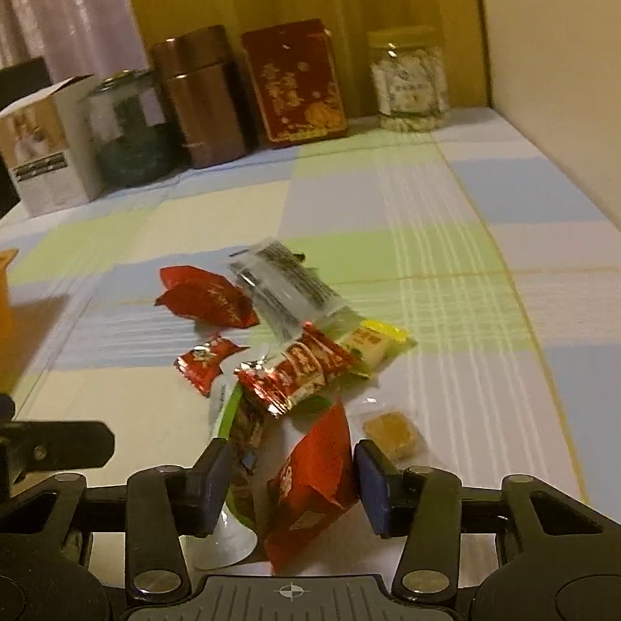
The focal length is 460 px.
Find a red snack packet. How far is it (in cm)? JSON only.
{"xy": [194, 293], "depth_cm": 29.0}
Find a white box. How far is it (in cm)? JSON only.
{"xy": [41, 136], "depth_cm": 54.3}
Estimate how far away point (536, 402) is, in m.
0.204
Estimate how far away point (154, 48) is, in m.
0.507
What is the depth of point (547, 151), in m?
0.422
